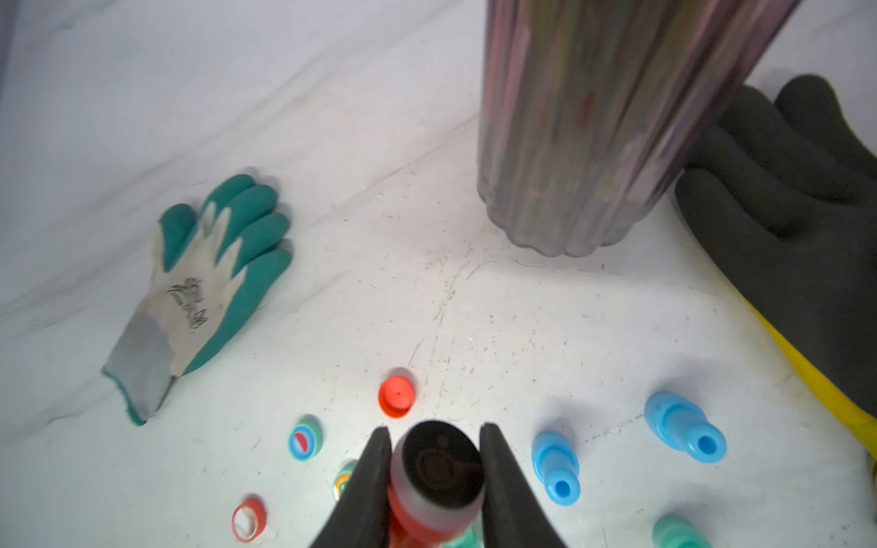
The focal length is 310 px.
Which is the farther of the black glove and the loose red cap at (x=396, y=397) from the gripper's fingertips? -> black glove
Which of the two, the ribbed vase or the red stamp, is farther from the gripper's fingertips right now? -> ribbed vase
